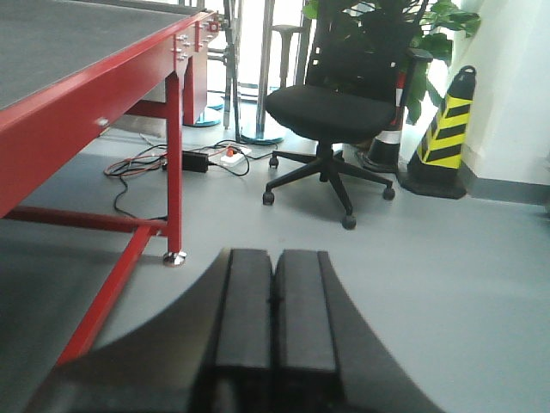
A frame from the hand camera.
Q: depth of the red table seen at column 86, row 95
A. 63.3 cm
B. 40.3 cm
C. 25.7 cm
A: A.
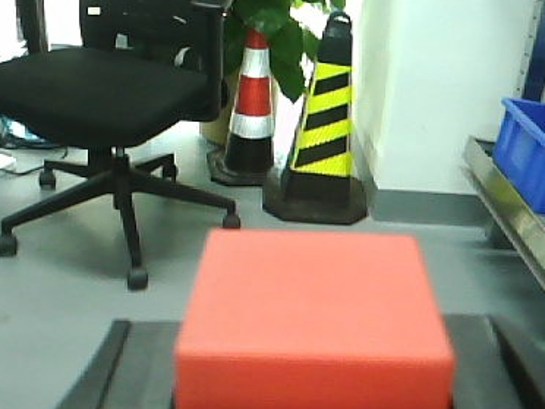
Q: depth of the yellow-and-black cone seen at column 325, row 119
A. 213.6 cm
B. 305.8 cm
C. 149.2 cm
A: A.
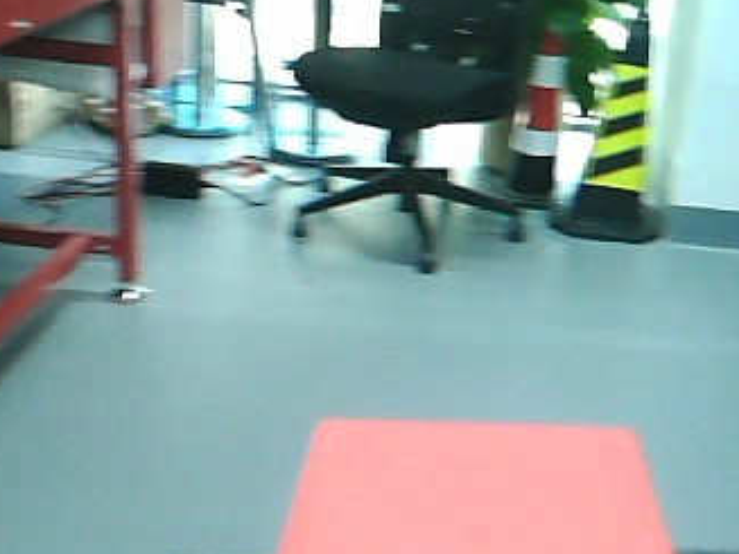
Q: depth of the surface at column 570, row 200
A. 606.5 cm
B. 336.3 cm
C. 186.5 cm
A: B.
